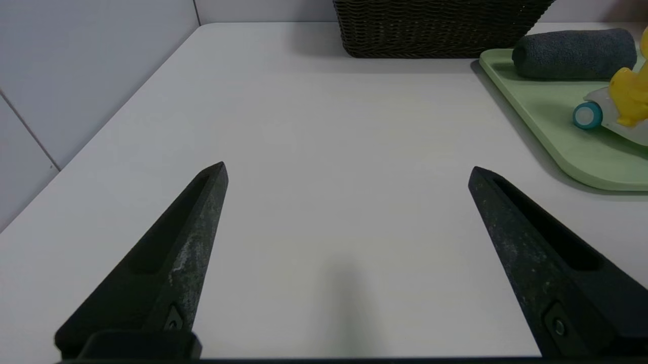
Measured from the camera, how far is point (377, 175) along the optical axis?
27.0 cm

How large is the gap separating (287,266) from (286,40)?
1.343 ft

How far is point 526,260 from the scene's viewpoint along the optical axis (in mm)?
87

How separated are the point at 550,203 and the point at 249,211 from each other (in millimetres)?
226

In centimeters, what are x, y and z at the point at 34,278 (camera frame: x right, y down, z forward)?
(-18.3, 6.0, 20.4)

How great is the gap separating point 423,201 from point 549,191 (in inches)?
3.99

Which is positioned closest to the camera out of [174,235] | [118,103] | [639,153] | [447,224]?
[174,235]

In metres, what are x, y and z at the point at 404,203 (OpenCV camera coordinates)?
(0.061, 0.015, 0.246)

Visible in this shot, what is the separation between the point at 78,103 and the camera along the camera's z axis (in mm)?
305

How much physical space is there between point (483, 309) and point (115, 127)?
1.187 feet

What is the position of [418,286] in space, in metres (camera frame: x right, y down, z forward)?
(0.057, 0.062, 0.196)

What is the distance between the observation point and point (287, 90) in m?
0.384

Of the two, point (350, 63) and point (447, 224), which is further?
point (350, 63)

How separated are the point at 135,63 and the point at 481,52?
1.459 ft

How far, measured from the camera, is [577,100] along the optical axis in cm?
35.2

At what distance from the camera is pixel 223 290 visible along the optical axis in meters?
0.196

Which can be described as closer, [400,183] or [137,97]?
[400,183]

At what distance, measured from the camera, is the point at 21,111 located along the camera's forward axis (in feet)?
0.814

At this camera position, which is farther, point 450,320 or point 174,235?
point 450,320

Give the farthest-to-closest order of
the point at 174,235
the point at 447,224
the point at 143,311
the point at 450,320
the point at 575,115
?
1. the point at 575,115
2. the point at 447,224
3. the point at 450,320
4. the point at 174,235
5. the point at 143,311

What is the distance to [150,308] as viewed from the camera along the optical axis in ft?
0.211

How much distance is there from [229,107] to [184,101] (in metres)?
0.058

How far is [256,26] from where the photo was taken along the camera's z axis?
563 millimetres
